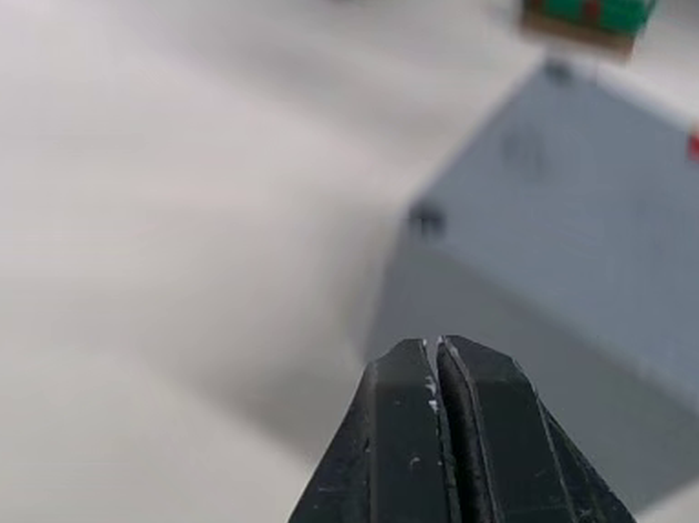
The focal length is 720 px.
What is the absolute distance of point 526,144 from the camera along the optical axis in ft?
0.491

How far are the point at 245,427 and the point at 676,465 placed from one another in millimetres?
95

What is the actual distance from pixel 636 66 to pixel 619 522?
0.826 feet

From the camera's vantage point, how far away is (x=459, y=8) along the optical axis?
0.284 meters

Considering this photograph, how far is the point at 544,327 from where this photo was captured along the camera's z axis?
12.7 cm

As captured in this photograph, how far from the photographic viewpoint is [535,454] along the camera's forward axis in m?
0.066

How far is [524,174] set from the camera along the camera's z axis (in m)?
0.144

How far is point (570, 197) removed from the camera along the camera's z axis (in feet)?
0.466

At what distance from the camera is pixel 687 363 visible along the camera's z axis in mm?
122

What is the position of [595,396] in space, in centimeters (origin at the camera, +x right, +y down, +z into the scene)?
(4.6, 2.5, 13.1)

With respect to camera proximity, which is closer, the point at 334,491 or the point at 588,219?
the point at 334,491

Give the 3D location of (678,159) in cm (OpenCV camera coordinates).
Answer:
(7.1, -2.2, 15.5)

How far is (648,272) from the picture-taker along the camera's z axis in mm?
133

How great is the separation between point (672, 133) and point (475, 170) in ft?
0.167

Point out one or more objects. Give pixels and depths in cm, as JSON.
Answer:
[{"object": "lid", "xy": [637, 206], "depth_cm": 14.4}]

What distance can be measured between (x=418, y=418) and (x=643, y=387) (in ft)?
0.225
